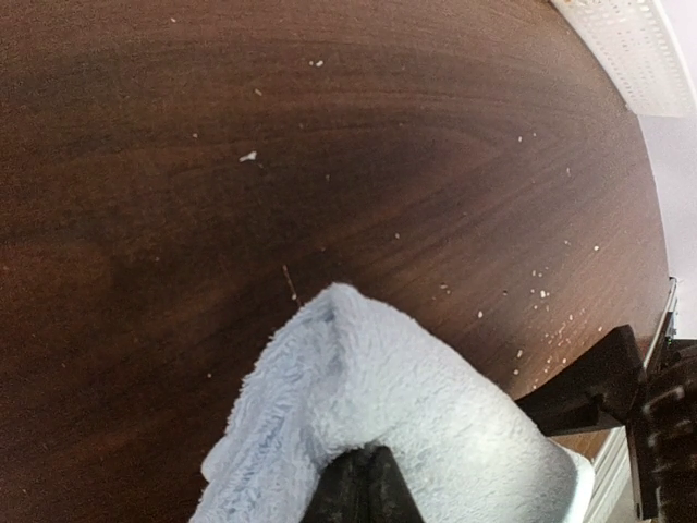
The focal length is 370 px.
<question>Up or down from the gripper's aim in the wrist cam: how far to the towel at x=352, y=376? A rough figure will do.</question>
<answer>31mm up</answer>
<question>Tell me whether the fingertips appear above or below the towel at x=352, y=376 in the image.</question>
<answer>below</answer>
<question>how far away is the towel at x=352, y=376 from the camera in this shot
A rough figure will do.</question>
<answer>83mm</answer>
